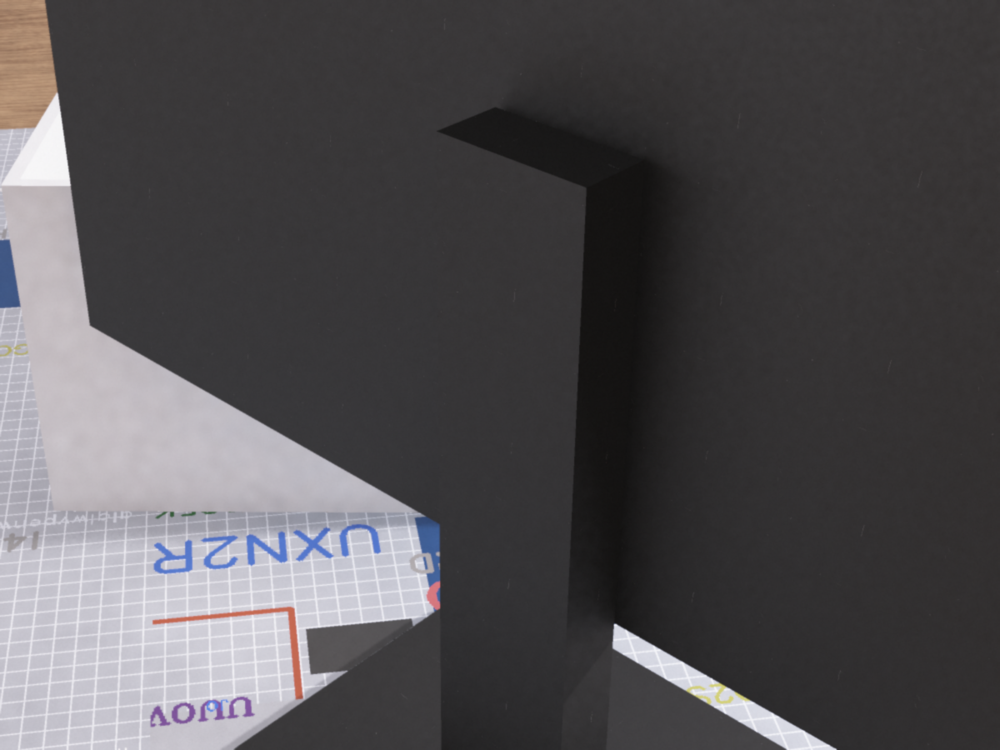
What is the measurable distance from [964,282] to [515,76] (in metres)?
0.146

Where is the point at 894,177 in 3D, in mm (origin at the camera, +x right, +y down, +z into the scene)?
(96, -48, 390)

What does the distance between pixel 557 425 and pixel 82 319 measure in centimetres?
32.0

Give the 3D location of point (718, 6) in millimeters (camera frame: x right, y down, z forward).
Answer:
(55, -93, 406)

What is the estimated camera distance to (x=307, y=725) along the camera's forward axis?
0.633 metres

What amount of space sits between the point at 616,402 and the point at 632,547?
5.7 centimetres

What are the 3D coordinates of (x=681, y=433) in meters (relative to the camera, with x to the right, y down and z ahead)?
(0.053, 0.017, 0.474)

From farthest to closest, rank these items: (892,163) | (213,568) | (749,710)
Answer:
(213,568) → (749,710) → (892,163)

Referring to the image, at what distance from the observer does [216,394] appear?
643 mm

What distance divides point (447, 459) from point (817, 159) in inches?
6.53

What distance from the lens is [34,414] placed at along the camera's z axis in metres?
0.840

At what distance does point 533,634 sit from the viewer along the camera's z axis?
516 mm

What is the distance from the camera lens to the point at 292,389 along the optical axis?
0.604 meters

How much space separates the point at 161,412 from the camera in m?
0.739

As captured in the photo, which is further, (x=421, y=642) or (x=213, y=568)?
(x=213, y=568)

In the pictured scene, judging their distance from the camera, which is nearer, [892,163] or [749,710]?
[892,163]

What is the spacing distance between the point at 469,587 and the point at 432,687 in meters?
0.136

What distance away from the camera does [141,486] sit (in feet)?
2.497

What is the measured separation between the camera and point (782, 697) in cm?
48.8

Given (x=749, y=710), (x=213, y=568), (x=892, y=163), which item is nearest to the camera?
(x=892, y=163)

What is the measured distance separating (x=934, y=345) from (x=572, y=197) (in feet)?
0.333

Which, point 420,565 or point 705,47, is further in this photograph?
point 420,565

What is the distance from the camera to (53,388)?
0.732m
